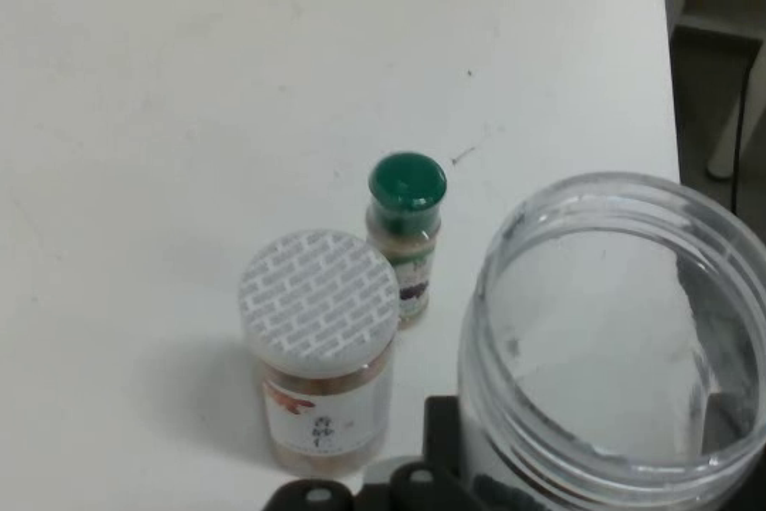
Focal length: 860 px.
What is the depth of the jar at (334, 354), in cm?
34.1
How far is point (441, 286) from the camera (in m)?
0.49
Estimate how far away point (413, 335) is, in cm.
47.5
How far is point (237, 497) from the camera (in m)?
0.41
